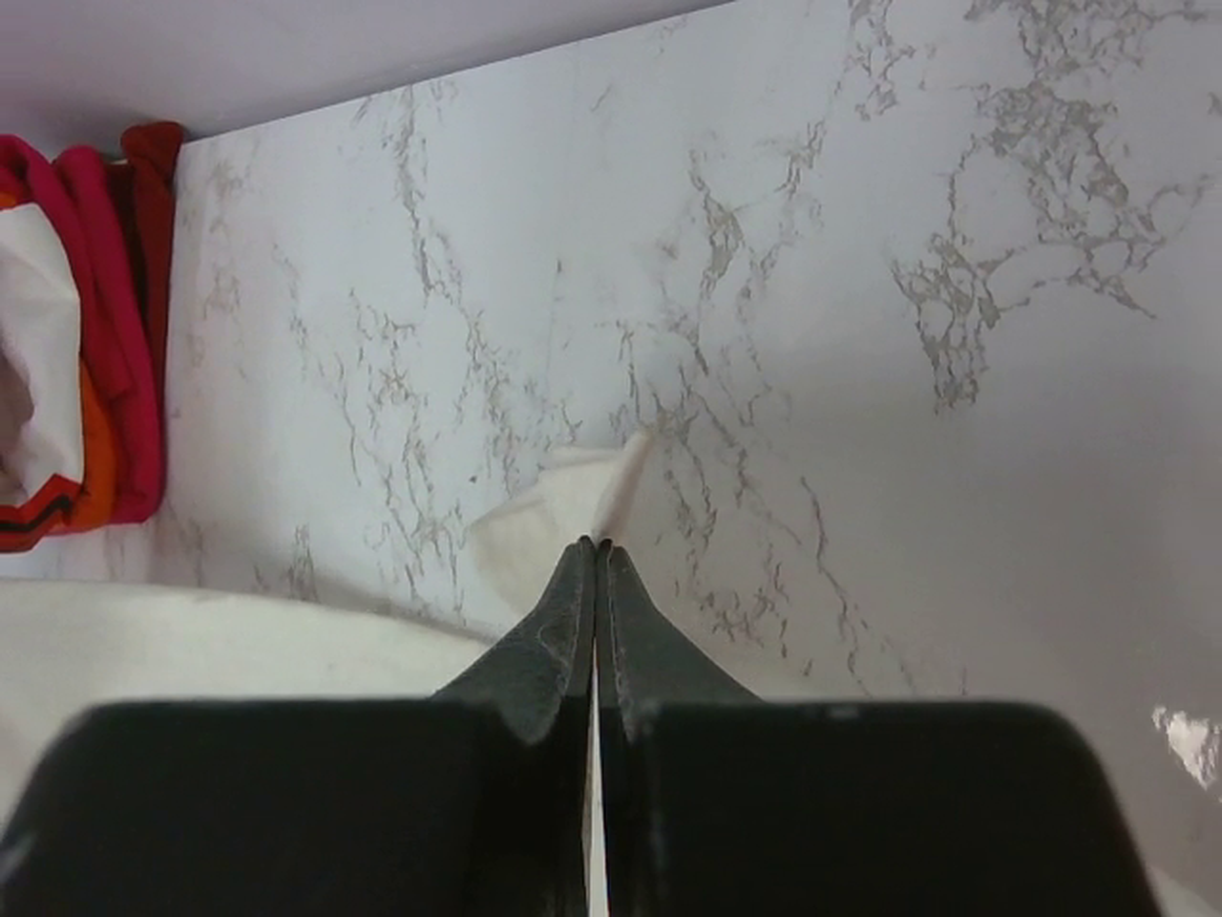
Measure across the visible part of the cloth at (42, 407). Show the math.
Real span ≈ 17.8 cm
Opposite edges: (42, 211), (42, 537)
Apparent span = 537 - 211 = 326 px
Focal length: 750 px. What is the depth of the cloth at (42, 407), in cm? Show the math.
Depth = focal length · real span / apparent span = 750 · 17.8 / 326 = 41.0 cm
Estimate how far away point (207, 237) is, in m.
0.45
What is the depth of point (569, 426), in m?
0.29
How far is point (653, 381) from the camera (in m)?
0.27
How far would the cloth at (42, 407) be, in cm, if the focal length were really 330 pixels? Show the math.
Depth = focal length · real span / apparent span = 330 · 17.8 / 326 = 18.0 cm
